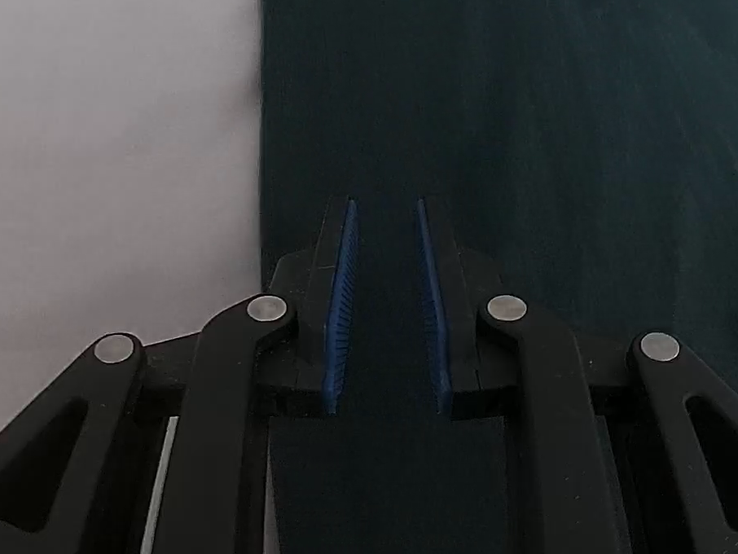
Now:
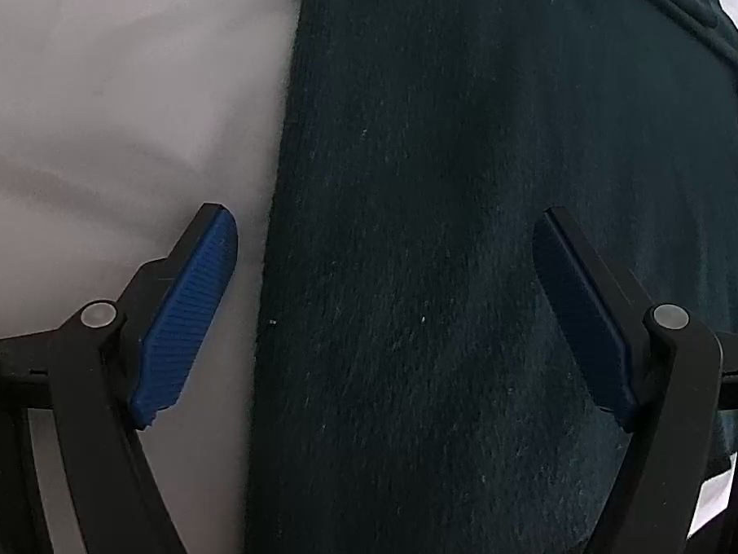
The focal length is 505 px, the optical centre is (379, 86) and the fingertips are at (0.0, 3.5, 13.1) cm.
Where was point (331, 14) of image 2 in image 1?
[293, 103]
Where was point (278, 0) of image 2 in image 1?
[234, 106]
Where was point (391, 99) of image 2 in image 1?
[367, 179]
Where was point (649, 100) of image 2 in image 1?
[678, 75]
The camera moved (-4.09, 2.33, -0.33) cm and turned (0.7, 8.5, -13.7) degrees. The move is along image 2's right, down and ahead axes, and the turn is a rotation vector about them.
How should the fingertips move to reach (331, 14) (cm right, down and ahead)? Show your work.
Match in image 1: (293, 103)
Lens distortion: small
With the camera's turn undone = (293, 103) rotated by (-0.7, -8.5, 13.7) degrees = (212, 79)
Disparity in x = 212 - 331 = -119 px
Pixels from centre = 212 - 379 = -167 px
Depth = (focal length * move right - pixels from centre * move ahead) / disparity = (505 * (-4.09) - (-167) * (-0.33)) / (-119) = (-2065.45 - 55.11) / (-119) = -2120.56 / (-119) = 17.8 cm
Right of the camera = (x - centre x) * depth / focal length = (331 - 379) * 17.8 / 505 = -1.7 cm
Down from the camera = (y - centre y) * depth / focal length = (14 - 86) * 17.8 / 505 = -2.5 cm
From the fingertips = (right, down, depth) - fingertips = (-1.7, -2.5, 17.8) - (0.0, 3.5, 13.1) = (-1.7, -6.0, 4.7) cm
Between the fingers? no
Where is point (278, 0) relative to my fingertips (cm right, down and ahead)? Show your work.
Match in image 1: (234, 106)
Lens distortion: small
With the camera's turn undone = (234, 106) rotated by (-0.7, -8.5, 13.7) degrees = (148, 67)
Disparity in x = 148 - 278 = -130 px
Pixels from centre = 148 - 379 = -231 px
Depth = (focal length * move right - pixels from centre * move ahead) / disparity = (505 * (-4.09) - (-231) * (-0.33)) / (-130) = (-2065.45 - 76.23) / (-130) = -2141.68 / (-130) = 16.5 cm
Right of the camera = (x - centre x) * depth / focal length = (278 - 379) * 16.5 / 505 = -3.3 cm
Down from the camera = (y - centre y) * depth / focal length = (0 - 86) * 16.5 / 505 = -2.8 cm
From the fingertips = (right, down, depth) - fingertips = (-3.3, -2.8, 16.5) - (0.0, 3.5, 13.1) = (-3.3, -6.3, 3.4) cm
Between the fingers? no
